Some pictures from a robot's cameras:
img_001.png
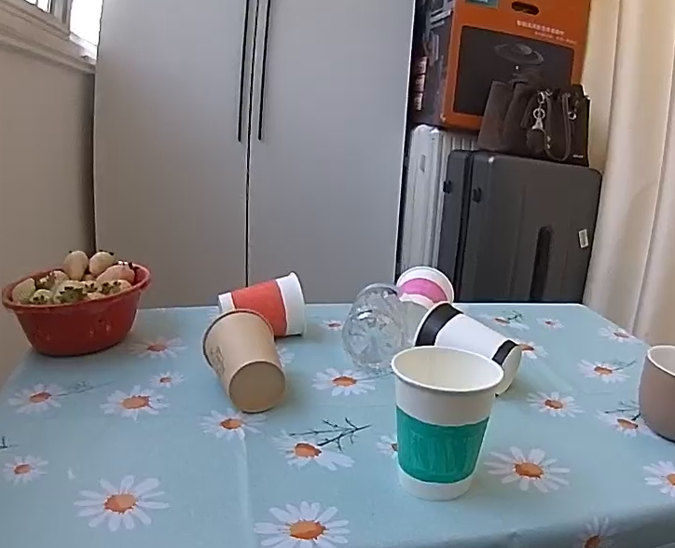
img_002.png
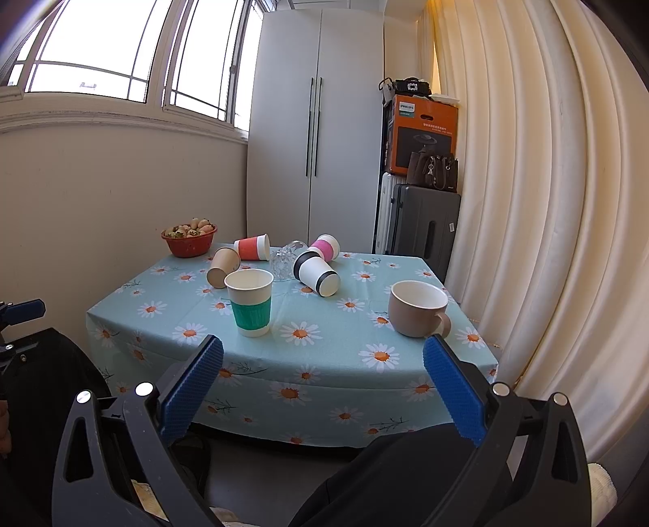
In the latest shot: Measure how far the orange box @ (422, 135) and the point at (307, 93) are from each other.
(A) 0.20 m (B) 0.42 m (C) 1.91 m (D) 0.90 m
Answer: D
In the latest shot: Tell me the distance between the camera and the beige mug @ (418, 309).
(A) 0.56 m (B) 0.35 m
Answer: B
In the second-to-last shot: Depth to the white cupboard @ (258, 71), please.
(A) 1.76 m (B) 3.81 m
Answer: A
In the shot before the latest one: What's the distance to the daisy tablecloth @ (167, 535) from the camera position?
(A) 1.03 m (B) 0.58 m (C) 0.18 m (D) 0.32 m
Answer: D
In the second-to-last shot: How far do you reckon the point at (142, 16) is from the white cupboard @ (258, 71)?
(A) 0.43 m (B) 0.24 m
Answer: A
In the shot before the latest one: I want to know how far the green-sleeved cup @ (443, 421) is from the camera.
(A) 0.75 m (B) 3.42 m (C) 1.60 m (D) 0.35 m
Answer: D
